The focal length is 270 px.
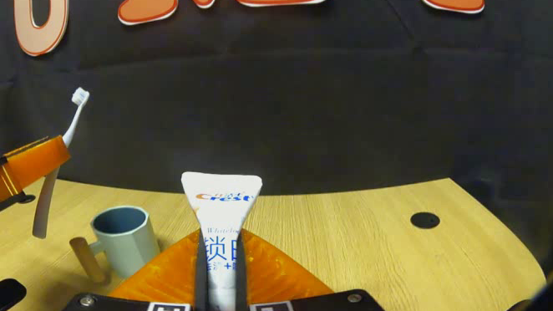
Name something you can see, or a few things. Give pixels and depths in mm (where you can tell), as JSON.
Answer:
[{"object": "toothbrush", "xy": [43, 208]}, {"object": "cup", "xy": [124, 235], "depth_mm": 241}, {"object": "desktop", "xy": [389, 258], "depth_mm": 314}, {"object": "toothpaste", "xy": [220, 208], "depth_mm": 150}]

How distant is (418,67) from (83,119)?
63.6 centimetres

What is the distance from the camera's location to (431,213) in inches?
15.32

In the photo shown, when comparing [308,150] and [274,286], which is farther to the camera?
[308,150]

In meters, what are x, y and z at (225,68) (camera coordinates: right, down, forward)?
(-0.073, -0.146, 0.374)

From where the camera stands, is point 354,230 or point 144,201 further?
point 144,201

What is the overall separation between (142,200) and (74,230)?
15.9 cm

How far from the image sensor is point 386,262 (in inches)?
12.18

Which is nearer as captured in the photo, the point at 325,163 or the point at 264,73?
the point at 264,73

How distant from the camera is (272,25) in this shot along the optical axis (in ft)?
1.10

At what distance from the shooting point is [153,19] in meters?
0.33

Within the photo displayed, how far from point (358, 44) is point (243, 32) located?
0.17 metres

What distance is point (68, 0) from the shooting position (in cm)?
31.1

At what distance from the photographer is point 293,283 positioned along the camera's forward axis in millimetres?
97

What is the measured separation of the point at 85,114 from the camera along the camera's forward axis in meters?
0.44

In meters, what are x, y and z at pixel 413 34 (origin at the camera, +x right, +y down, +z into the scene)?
(0.221, -0.188, 0.327)

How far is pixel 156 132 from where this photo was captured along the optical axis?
0.44m

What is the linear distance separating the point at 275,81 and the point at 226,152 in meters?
0.16
